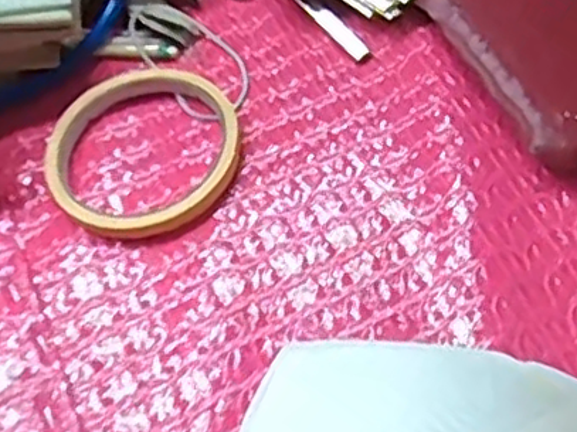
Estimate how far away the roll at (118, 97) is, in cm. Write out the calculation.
Endpoints: (44, 154), (241, 153)
Real size ≈ 9.3 cm
Size in pixels = √((241 - 44)² + (154 - 153)²) = 197 px
Focal length ≈ 840 px
Distance = focal length · real size / size in pixels = 840 · 9.3 / 197 = 39.7 cm
